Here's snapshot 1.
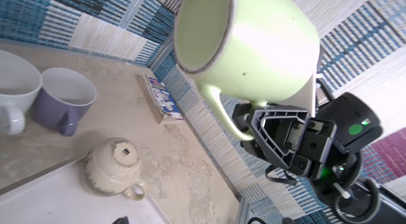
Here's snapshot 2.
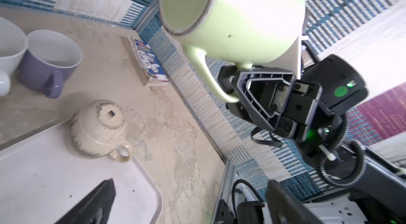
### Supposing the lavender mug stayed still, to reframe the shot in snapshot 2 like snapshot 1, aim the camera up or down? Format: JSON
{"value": "up"}

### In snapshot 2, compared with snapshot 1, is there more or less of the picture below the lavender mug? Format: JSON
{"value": "more"}

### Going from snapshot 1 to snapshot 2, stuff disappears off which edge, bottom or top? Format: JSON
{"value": "top"}

